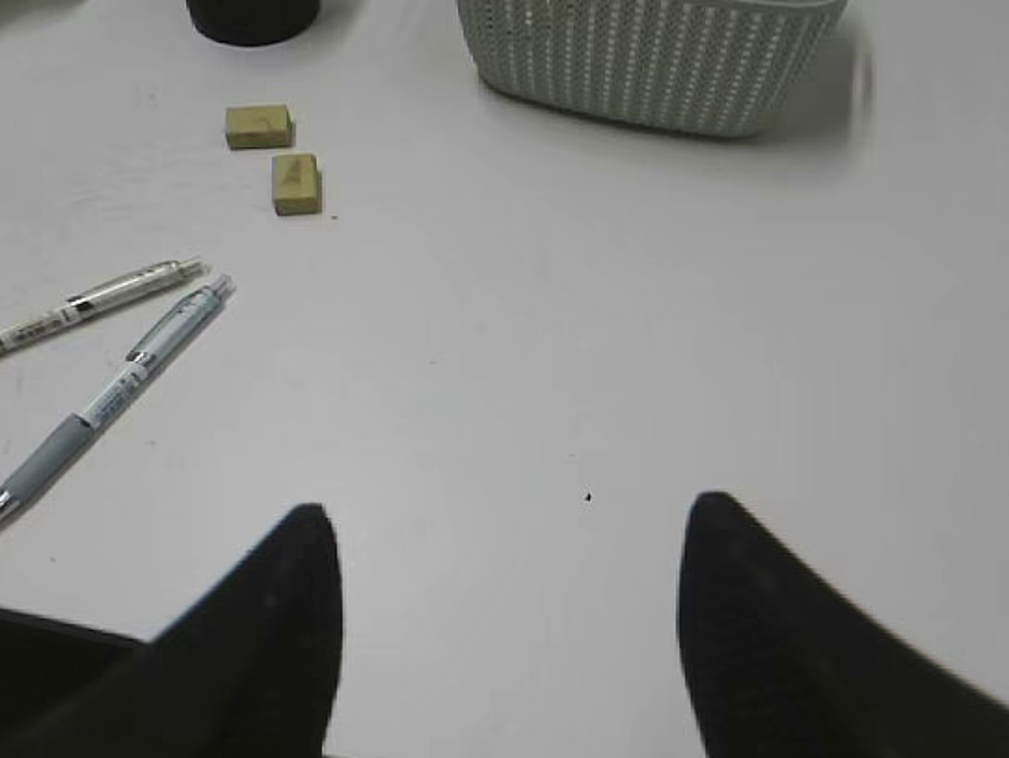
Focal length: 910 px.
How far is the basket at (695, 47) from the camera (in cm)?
46.8
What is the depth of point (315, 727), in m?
0.11
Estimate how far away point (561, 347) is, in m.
0.41
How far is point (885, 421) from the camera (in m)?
0.40
